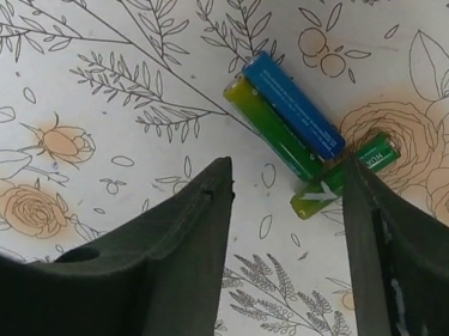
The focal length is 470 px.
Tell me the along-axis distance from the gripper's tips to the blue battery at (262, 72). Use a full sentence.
The forward distance from the fingertips along the approach axis to the blue battery at (262, 72) is 2.2 centimeters.
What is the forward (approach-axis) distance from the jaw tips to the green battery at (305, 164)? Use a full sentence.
The axial distance from the jaws to the green battery at (305, 164) is 0.8 centimeters.
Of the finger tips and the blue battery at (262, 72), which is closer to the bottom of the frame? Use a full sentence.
The finger tips are closer to the bottom edge than the blue battery at (262, 72).
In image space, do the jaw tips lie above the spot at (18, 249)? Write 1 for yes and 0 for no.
1.
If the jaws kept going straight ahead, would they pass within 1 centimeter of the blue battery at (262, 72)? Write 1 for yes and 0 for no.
0
